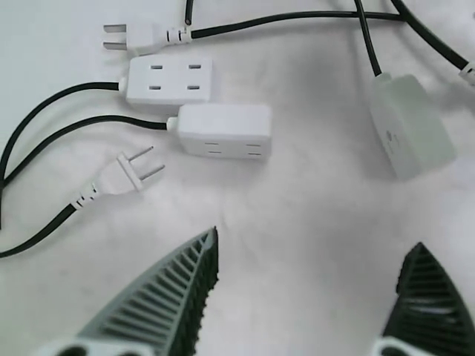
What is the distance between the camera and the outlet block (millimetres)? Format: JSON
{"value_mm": 157}
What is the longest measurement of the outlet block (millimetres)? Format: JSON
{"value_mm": 46}
